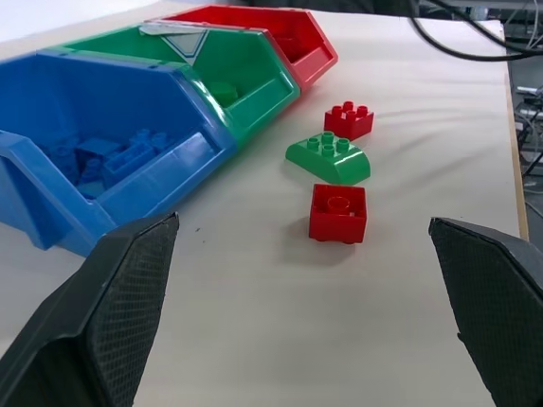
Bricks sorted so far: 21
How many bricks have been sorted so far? So far, 21 bricks have been sorted.
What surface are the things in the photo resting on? They are resting on a white tabletop.
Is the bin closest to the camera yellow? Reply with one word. No
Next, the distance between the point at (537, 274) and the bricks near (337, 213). 0.149m.
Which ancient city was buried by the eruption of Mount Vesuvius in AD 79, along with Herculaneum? Pompeii
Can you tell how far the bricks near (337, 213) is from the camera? 0.213m.
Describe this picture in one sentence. Two dark gripper fingers frame a pale table where two red toy bricks and a green one lie beside a row of blue, green and red bins.
